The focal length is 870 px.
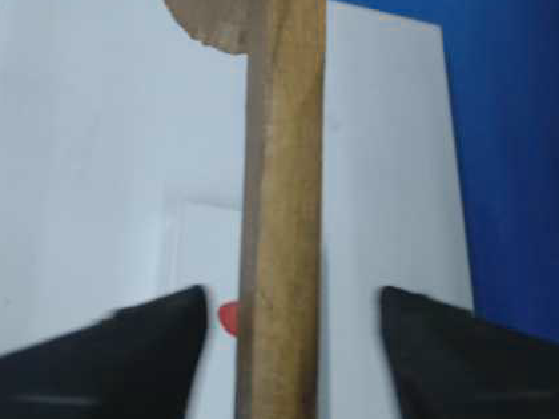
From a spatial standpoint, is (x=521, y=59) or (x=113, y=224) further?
(x=521, y=59)

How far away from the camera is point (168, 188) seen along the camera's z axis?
14.57 inches

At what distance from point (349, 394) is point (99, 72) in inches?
7.08

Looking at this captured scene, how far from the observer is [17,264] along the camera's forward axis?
333mm

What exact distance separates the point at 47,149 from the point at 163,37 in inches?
3.39

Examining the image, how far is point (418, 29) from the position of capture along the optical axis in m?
0.472

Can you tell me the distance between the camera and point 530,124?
0.466 meters

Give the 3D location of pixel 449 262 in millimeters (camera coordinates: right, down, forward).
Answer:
(78, 24, 395)

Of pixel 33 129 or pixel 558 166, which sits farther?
pixel 558 166

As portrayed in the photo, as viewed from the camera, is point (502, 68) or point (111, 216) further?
point (502, 68)

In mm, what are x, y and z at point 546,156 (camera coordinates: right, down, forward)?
(141, -28, 456)

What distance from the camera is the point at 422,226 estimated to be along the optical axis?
1.316 ft

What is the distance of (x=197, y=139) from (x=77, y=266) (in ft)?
0.276

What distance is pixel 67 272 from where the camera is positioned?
337 millimetres

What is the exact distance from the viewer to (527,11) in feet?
1.691

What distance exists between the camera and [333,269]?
375mm

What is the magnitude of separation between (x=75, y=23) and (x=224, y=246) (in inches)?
5.34

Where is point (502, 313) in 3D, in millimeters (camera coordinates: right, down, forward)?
(103, 48, 396)

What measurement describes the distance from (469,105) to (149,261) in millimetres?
203

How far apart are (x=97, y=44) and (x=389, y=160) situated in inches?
5.73

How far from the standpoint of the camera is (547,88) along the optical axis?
0.484 metres
